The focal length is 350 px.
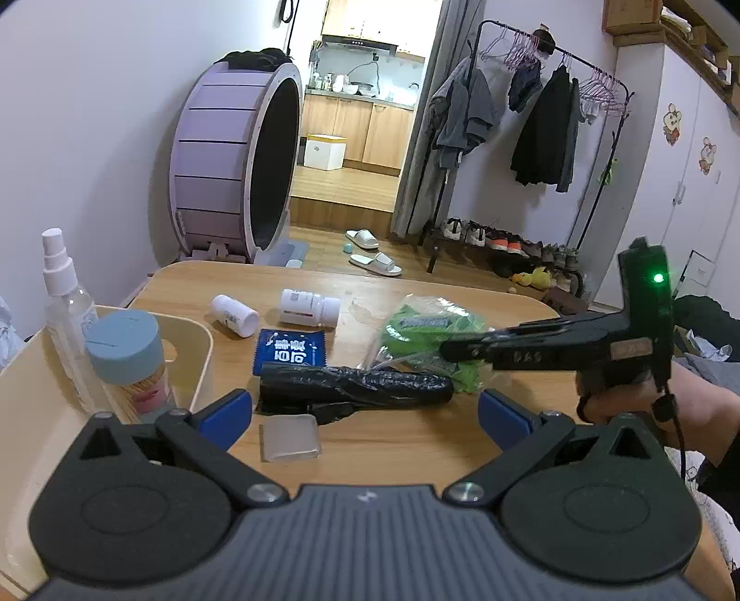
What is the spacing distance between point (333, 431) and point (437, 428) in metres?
0.08

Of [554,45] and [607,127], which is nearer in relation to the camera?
[554,45]

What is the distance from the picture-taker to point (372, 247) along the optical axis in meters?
1.90

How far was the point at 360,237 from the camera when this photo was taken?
6.318ft

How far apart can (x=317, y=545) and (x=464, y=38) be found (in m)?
2.15

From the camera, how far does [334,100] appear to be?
9.896 feet

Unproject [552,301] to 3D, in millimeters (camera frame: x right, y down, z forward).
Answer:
(1060, -56, 1755)

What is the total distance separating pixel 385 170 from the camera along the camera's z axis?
3.33m

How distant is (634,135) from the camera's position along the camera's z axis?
4.467ft

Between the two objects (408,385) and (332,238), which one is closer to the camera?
(408,385)

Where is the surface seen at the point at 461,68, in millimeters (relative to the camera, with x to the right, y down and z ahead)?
(496, -1253, 1408)

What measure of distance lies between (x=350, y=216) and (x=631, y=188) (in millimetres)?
1757

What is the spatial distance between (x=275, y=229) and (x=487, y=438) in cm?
147.0

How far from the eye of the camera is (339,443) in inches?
9.05

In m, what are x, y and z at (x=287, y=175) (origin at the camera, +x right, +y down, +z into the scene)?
(-0.384, -0.670, 1.582)

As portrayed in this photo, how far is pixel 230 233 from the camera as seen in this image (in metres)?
1.06

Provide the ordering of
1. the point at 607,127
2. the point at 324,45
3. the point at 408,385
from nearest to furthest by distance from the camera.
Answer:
the point at 408,385, the point at 607,127, the point at 324,45

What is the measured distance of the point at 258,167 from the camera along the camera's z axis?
155.3cm

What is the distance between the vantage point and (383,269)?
1.67m

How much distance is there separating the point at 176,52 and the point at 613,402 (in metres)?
1.40

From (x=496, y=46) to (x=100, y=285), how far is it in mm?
2138

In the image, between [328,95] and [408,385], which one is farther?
[328,95]

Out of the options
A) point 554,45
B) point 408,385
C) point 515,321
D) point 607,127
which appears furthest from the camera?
point 607,127
